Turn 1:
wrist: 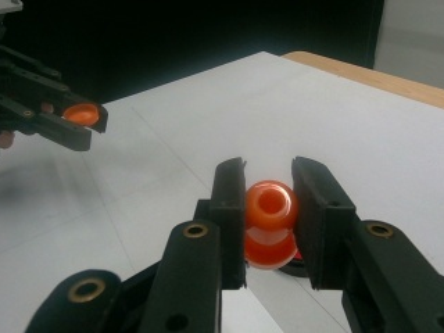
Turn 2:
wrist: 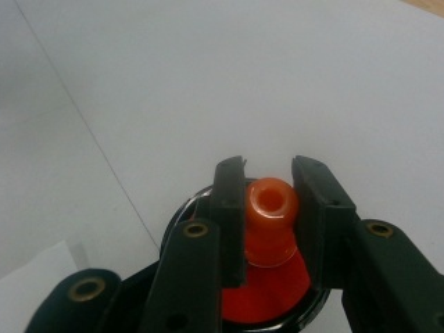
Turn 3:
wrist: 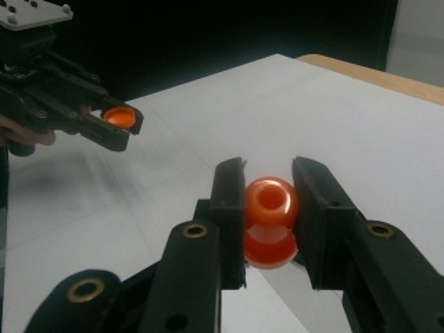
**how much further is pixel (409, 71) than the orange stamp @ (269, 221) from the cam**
141.8 cm

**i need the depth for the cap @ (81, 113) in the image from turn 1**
26.6 cm

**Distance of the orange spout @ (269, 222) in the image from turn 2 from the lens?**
8.9 cm

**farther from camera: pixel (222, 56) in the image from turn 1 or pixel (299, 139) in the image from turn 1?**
pixel (222, 56) in the image from turn 1

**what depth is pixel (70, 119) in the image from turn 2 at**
19.1 cm

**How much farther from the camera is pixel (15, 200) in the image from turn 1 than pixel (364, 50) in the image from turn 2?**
10.7 cm

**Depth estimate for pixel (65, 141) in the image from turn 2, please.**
18.0 cm

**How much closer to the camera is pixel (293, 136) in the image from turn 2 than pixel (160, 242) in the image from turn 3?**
8.7 cm

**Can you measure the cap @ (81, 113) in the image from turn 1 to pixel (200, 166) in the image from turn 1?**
12.7 cm

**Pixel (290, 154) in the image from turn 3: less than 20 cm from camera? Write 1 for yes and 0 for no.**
0

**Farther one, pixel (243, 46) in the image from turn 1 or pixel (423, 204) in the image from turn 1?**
pixel (243, 46) in the image from turn 1

